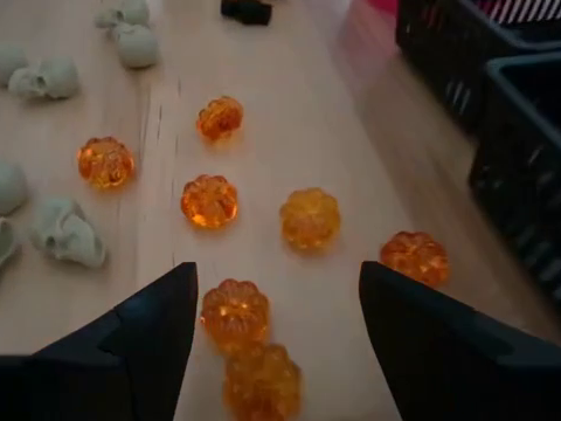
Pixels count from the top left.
Q1. fingertips to the orange trinket located at (413,253), forward component along the gripper's axis only? In centimetres, please.
A1. About 3.0 centimetres

Q2. Sideways adjustment for the orange trinket located at (413,253)? In centimetres, please.
A2. Right: 5.3 centimetres

